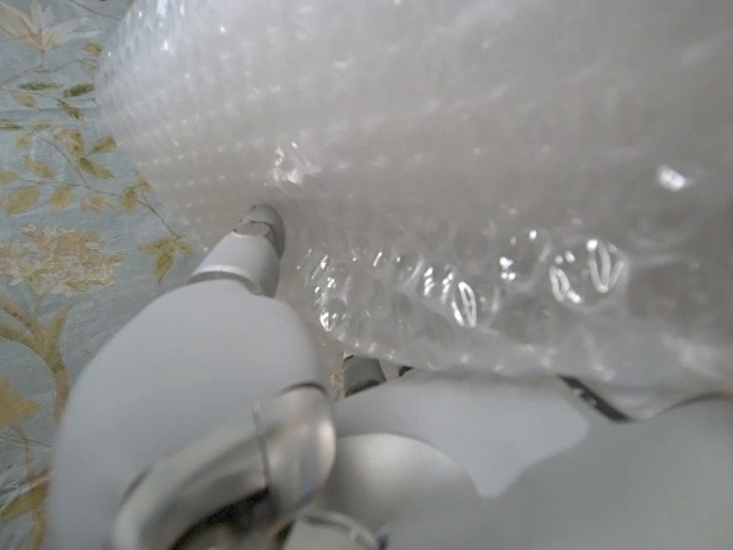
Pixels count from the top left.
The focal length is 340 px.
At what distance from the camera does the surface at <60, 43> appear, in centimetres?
approx. 45.8 centimetres

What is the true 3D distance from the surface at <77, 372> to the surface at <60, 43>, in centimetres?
approx. 39.7 centimetres

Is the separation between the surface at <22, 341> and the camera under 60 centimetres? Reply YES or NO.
YES

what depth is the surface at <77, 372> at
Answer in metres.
approx. 0.336 metres

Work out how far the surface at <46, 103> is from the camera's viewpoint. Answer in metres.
approx. 0.408 metres

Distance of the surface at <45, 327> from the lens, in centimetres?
approx. 33.3 centimetres

